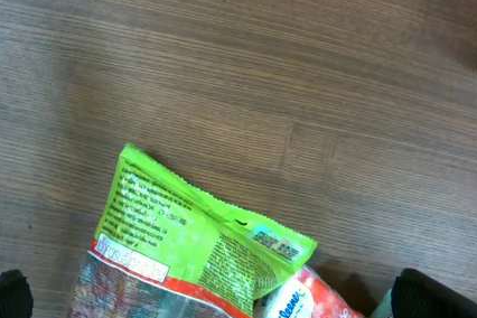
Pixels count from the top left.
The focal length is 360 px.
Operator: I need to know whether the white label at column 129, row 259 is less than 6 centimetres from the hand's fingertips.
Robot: No
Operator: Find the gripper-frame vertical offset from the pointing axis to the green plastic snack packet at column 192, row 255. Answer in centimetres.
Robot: 7.8 down
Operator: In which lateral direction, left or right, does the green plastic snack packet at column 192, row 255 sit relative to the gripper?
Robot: left
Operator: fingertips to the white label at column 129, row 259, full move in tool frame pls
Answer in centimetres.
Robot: 5.1 left / 8.0 down / 10.3 forward
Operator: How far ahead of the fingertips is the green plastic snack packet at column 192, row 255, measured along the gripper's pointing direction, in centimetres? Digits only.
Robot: 10.4
